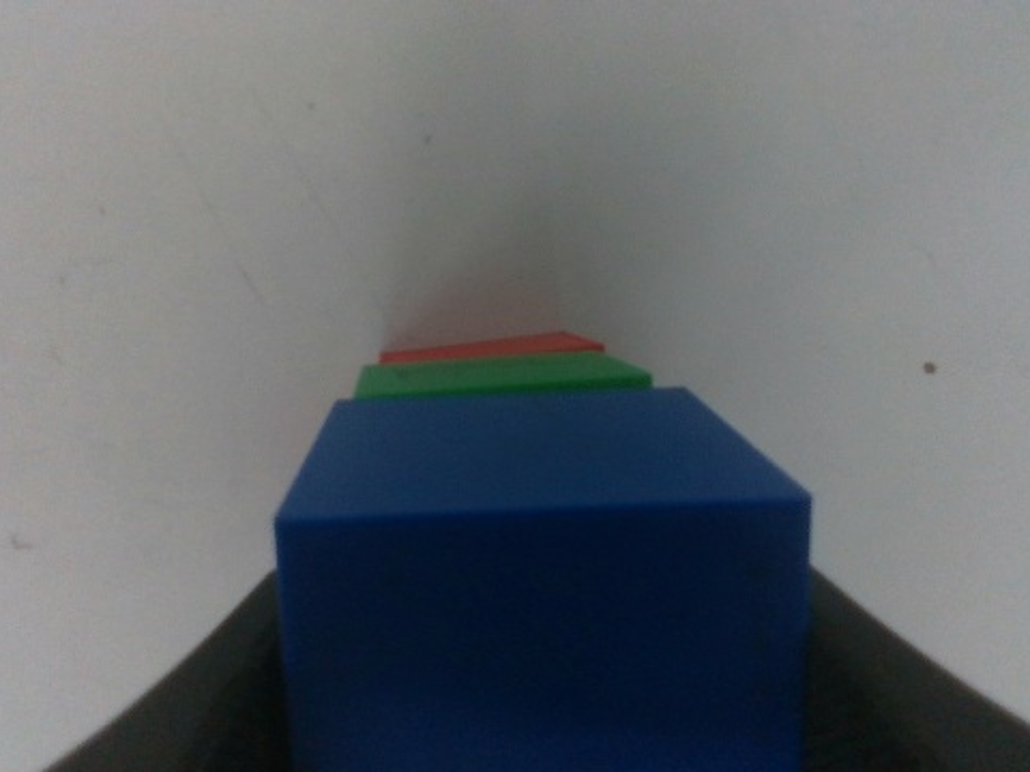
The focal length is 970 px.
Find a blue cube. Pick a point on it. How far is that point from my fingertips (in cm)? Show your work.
Where the fingertips would meet: at (536, 639), depth ~ 11.9 cm
Blue cube: at (543, 560), depth ~ 10.1 cm
Forward = object depth - fingertip depth = 10.1 - 11.9 = -1.8 cm
Right of the fingertips ~ 0.0 cm
Down from the fingertips ~ -1.3 cm
Distance = sqrt(forward**2 + right**2 + down**2) = sqrt((-1.8)**2 + 0.0**2 + (-1.3)**2) = 2.2 cm
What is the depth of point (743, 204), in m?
0.256
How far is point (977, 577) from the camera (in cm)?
27.5
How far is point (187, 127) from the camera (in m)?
0.236
